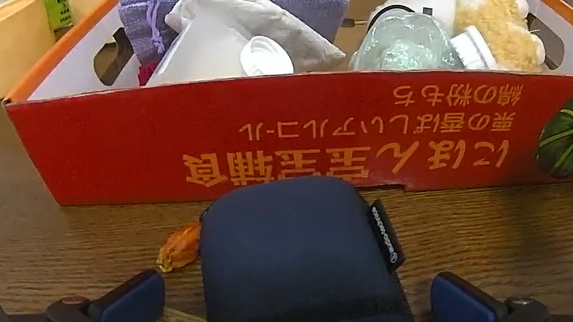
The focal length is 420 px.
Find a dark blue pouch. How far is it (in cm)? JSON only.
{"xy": [301, 275], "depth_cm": 13.3}
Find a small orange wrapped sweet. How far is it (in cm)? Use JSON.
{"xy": [179, 247], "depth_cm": 17.1}
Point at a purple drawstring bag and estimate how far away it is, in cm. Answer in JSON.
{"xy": [145, 15], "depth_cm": 23.3}
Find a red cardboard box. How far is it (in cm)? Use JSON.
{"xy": [301, 140], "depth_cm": 17.4}
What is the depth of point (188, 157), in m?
0.182
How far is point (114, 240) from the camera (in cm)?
18.8
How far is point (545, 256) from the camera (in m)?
0.164
